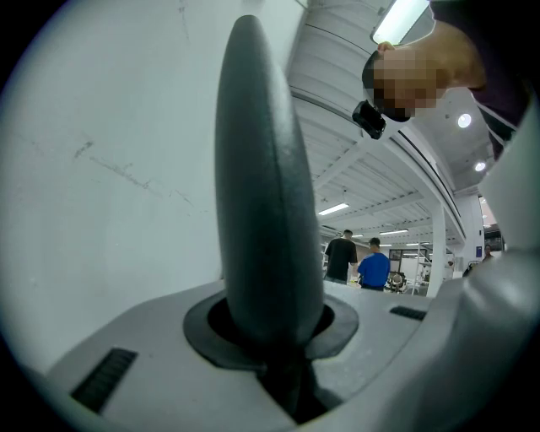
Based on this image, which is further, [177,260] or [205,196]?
[205,196]

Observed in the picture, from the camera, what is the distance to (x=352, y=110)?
1.104 m

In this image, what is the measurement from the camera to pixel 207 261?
1.504 feet

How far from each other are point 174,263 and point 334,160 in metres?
2.534

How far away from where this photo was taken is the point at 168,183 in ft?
0.484

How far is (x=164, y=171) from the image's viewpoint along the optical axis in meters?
0.133

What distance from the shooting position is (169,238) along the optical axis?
0.181m

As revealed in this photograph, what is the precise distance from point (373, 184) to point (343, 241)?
59.92 inches

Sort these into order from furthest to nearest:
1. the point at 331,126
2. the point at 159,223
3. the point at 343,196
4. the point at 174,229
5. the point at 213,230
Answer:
the point at 343,196
the point at 331,126
the point at 213,230
the point at 174,229
the point at 159,223

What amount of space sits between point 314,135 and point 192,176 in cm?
204.4

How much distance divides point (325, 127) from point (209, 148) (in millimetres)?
1896

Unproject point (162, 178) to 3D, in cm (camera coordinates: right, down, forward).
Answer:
(-13.8, -4.6, 13.2)

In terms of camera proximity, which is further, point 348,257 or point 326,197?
point 326,197

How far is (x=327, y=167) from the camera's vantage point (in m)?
2.297

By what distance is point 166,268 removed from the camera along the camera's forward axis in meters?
0.181

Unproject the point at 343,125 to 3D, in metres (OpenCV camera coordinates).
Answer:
(0.922, -1.108, 1.253)

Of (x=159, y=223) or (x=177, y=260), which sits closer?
(x=159, y=223)

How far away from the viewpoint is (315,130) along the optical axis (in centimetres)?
160.0

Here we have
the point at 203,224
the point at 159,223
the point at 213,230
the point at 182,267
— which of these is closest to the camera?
the point at 159,223

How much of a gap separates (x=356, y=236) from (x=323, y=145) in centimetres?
396.9

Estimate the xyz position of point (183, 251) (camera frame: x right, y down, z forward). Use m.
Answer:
(-0.189, 0.081, 0.243)

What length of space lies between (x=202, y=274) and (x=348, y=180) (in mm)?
2987

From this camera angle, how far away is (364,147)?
51.87 inches
